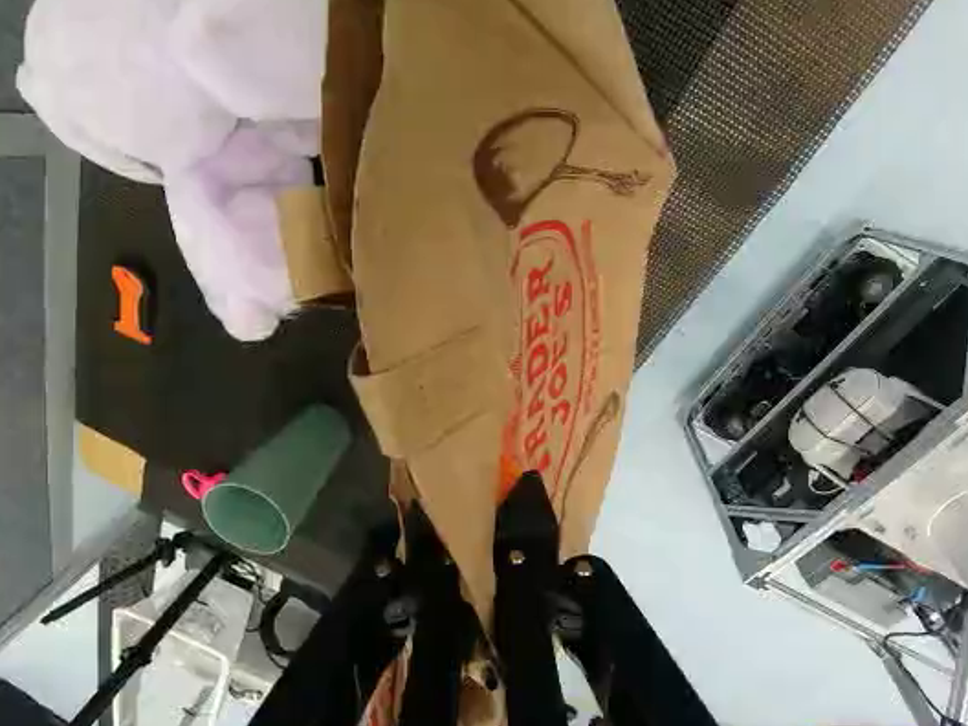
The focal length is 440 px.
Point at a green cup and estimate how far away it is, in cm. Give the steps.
Position in the image: (290, 472)
Endpoints: (253, 450), (311, 508)
Apparent size = √((311 - 253)² + (508 - 450)²) = 82 px
Real size ≈ 8.4 cm
Distance from the camera = focal length · real size / apparent size = 440 · 8.4 / 82 = 45.1 cm
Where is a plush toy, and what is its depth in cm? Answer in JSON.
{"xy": [252, 44], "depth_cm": 25.1}
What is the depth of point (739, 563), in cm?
70.3
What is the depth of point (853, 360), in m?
0.731
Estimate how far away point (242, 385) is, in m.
0.561
